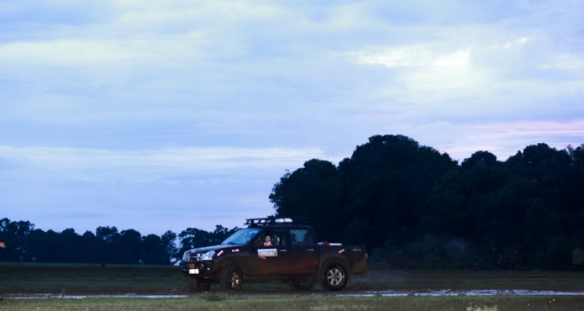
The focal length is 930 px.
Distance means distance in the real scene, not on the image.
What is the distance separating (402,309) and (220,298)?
13.0 feet

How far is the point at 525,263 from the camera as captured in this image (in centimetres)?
5962

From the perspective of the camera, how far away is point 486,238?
6581 centimetres

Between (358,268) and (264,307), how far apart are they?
954cm

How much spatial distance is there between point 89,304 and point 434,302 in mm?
7077

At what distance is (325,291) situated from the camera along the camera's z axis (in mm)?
26266

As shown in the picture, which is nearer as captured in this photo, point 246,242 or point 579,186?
point 246,242

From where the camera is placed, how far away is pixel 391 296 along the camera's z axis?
69.5ft

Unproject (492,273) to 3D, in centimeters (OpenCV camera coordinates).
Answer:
(974, 573, 4500)

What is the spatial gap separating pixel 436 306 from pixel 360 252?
8.86 metres

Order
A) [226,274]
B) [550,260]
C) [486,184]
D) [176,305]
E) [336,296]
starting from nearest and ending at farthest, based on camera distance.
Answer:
[176,305], [336,296], [226,274], [550,260], [486,184]

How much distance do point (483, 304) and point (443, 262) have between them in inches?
1495

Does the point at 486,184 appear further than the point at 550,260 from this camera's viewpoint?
Yes

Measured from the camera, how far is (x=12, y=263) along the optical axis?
7812cm

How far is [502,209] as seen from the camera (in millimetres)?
66000

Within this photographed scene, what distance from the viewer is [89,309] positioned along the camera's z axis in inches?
677

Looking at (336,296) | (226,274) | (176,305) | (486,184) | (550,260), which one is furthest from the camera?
(486,184)

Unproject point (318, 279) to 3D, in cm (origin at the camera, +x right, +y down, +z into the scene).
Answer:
(77, 365, 2722)

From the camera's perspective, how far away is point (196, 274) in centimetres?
2548

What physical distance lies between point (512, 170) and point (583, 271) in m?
26.8

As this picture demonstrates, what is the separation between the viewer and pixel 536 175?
243ft

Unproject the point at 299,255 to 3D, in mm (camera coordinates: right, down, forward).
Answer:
(215, 2904, 26891)
